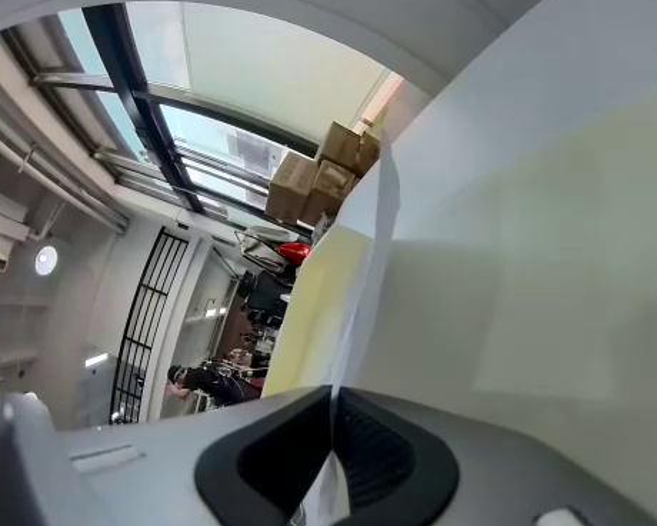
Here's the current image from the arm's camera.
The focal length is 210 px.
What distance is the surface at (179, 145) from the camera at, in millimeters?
1921 millimeters
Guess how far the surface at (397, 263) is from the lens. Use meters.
0.238 meters
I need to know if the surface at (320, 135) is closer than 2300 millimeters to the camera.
yes
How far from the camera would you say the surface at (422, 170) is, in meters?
0.252 meters
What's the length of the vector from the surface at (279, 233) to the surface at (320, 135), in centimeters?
184.7 centimeters
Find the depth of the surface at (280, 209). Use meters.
0.992 meters
